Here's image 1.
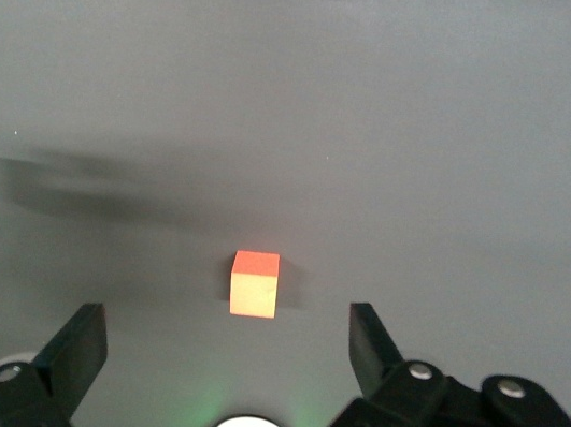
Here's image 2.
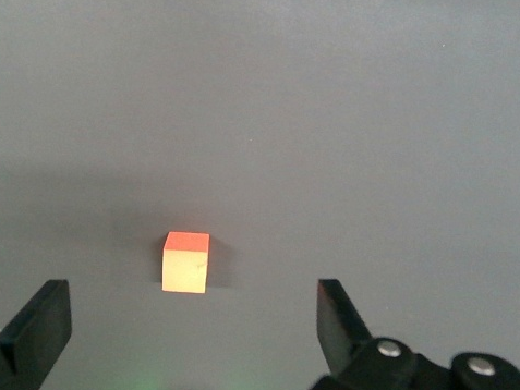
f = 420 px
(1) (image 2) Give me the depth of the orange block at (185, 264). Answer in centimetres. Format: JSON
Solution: {"estimate_cm": 57.7}
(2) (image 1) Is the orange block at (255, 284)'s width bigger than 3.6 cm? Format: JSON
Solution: {"estimate": true}
